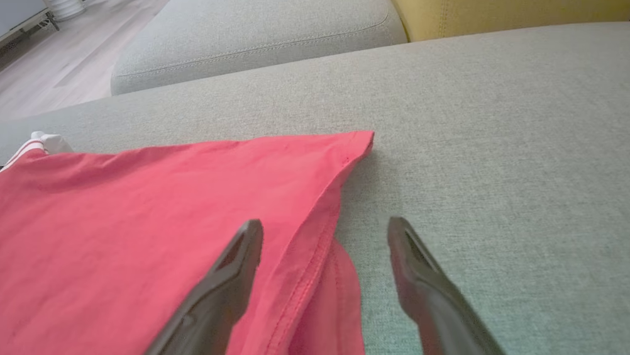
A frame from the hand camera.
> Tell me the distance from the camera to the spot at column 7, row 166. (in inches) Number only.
10.6
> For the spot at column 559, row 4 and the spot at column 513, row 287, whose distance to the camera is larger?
spot at column 559, row 4
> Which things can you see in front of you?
Red fabric, grey upholstered surfaces, something yellow, pale floor, gripper fingers
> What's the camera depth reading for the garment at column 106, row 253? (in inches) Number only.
7.5
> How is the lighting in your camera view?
Bright, soft and even
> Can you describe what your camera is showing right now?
Two dark gripper fingers are held over a piece of red fabric lying on a grey upholstered surface, with a grey cushioned piece, a yellow one and a pale floor behind it.
